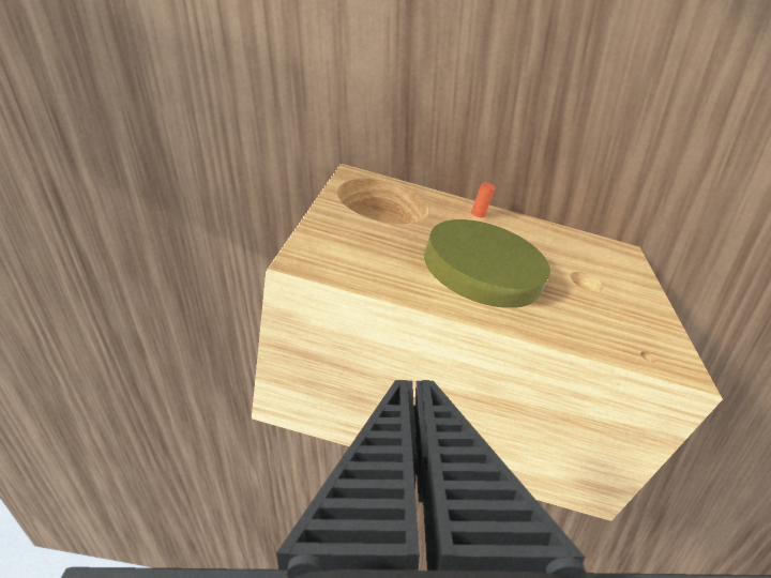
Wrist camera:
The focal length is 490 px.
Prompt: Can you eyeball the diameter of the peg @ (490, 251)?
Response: roughly 1.8 inches

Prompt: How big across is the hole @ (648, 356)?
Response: roughly 0.2 inches

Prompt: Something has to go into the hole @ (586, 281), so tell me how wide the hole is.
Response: roughly 0.5 inches

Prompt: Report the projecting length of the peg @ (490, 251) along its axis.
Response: roughly 0.3 inches

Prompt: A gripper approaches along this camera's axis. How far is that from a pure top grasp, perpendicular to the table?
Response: roughly 35°

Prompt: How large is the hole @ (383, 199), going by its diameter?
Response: roughly 1.6 inches

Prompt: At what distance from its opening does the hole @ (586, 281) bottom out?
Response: roughly 0.2 inches

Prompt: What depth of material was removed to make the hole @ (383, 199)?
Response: roughly 0.6 inches

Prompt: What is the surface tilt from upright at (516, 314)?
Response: roughly 0°

